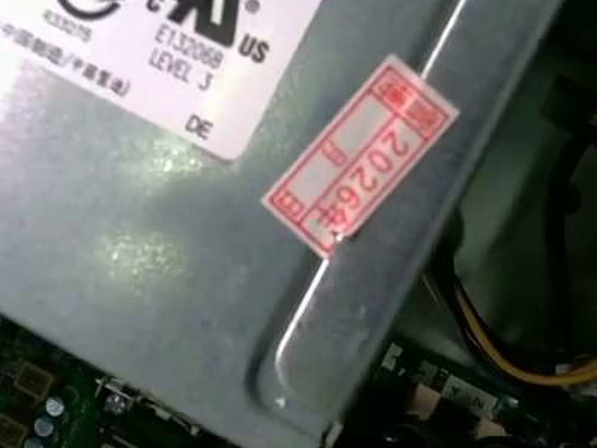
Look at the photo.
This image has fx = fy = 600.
Question: how long the red stamped sticker in real life
Give it in mm.
Answer: 15

